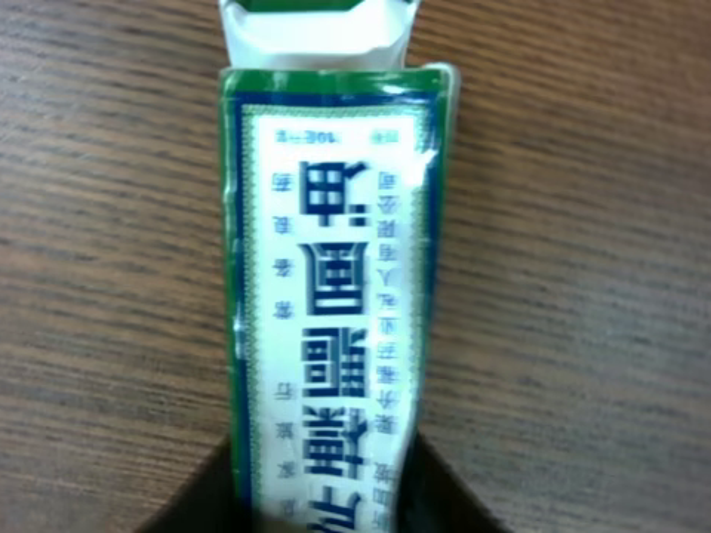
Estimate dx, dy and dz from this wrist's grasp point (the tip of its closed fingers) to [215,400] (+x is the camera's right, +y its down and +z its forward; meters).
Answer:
(-0.022, -0.008, 0.000)

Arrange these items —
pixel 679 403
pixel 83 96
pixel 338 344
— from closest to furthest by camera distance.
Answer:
1. pixel 338 344
2. pixel 83 96
3. pixel 679 403

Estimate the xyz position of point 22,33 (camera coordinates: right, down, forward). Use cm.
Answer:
(-6.0, -4.2, 8.1)

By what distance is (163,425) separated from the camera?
0.09 meters

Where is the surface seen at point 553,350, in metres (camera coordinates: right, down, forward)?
(0.040, 0.017, 0.101)

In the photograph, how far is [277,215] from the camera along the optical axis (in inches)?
2.38

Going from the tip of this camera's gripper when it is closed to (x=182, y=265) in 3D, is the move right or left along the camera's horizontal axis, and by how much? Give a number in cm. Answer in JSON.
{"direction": "left", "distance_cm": 2.7}

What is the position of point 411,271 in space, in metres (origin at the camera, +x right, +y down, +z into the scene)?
(0.007, 0.001, 0.063)

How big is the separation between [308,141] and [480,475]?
81 millimetres

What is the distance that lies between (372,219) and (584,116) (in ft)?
0.19

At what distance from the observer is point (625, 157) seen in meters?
0.10

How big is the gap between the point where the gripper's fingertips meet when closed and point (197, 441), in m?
0.03

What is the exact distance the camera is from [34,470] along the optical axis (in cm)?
9.3

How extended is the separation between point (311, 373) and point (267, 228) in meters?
0.02

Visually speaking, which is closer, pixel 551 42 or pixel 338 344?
pixel 338 344

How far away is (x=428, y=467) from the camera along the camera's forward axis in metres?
0.07

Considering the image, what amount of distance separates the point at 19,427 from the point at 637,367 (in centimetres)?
12.7

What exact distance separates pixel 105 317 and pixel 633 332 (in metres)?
0.11

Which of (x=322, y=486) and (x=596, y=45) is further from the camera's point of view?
(x=596, y=45)

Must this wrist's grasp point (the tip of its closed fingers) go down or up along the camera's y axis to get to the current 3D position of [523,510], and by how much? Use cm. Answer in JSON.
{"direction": "down", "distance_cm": 1.8}

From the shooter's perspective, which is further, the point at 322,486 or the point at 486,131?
the point at 486,131

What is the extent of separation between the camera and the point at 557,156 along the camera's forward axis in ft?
0.31

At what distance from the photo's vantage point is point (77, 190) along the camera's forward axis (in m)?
0.09

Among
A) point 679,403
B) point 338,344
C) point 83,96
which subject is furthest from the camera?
point 679,403

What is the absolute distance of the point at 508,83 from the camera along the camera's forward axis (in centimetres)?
9.2

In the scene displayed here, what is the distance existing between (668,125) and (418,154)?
0.217ft

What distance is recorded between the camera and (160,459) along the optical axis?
0.10 meters
